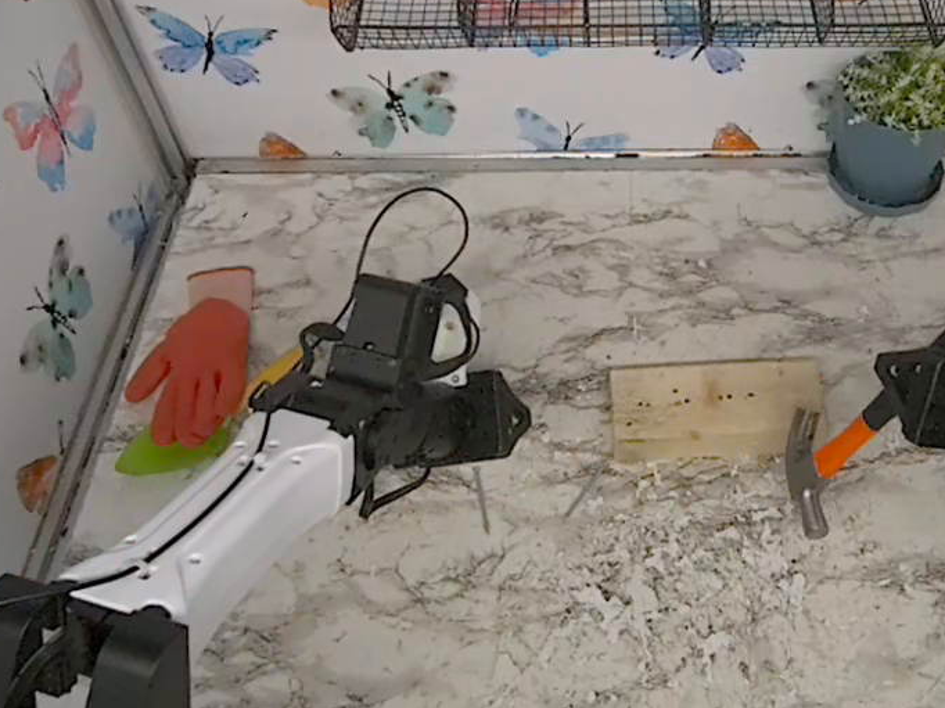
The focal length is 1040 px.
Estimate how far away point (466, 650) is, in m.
0.877
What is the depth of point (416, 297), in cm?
71.1
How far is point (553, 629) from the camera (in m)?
0.888
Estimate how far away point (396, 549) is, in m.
0.932
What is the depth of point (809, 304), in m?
1.109
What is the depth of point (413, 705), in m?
0.850
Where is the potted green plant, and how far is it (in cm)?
(901, 108), 109.1 cm
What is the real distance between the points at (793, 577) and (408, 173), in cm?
63.7
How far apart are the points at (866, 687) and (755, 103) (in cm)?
65.3
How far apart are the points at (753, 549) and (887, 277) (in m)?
0.354
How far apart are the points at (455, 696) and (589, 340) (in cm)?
36.7
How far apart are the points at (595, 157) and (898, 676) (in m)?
0.683
